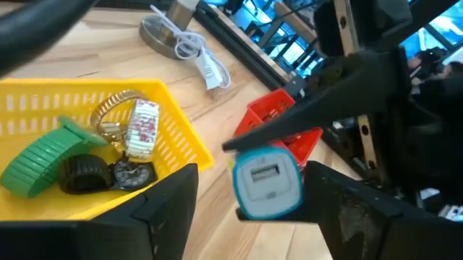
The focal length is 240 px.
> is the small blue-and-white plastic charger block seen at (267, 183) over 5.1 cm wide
No
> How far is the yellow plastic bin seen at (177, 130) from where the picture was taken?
24.0 cm
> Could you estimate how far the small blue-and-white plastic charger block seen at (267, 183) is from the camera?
11.3 cm
